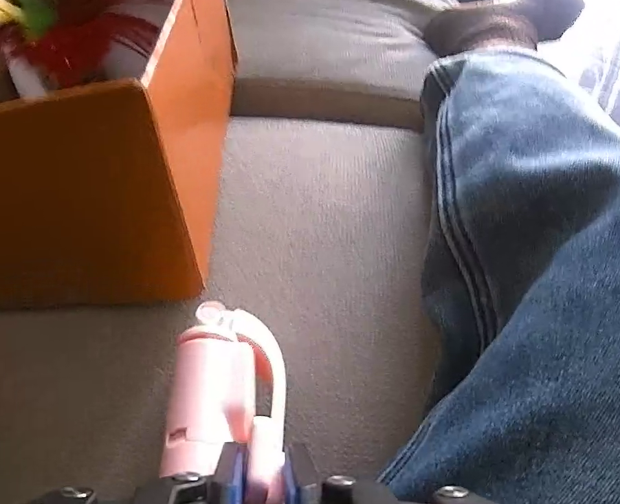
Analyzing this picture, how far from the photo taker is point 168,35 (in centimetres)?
18.8

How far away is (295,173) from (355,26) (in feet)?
0.655

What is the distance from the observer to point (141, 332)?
0.242m

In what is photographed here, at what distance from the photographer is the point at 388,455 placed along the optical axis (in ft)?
0.670

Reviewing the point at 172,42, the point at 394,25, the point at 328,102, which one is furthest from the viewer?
the point at 394,25

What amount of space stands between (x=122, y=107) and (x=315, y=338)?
135 millimetres

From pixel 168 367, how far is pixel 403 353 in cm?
10.9

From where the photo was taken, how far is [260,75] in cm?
37.3

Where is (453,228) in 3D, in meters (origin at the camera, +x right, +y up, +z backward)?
(0.060, 0.011, -0.214)

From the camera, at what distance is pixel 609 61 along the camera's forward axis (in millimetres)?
1267

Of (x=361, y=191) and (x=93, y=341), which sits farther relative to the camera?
(x=361, y=191)

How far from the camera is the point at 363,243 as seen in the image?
276 mm

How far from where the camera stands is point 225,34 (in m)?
0.326

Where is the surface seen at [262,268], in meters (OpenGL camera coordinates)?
(-0.024, -0.008, -0.265)

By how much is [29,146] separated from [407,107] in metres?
0.279

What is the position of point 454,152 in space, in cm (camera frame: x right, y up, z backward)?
(6.7, 4.7, -23.2)

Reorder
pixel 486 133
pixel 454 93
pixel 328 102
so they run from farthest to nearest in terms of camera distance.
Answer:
pixel 328 102
pixel 454 93
pixel 486 133

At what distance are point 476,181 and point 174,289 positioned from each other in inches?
5.78

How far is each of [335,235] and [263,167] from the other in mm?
69

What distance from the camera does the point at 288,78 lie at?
0.373 meters

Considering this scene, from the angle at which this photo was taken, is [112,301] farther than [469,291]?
Yes

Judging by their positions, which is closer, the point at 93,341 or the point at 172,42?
the point at 172,42

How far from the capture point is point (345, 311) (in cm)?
24.8
